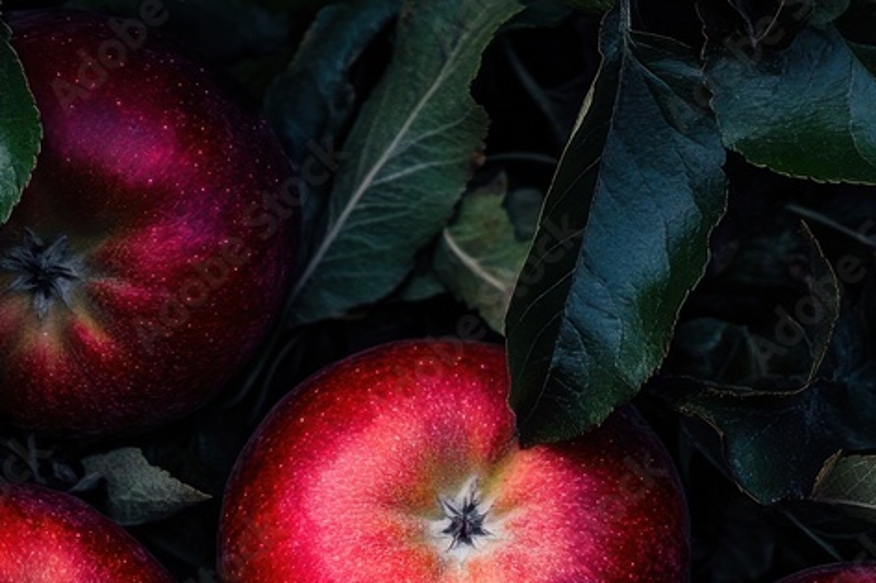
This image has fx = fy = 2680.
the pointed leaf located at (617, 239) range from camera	41.6 centimeters.
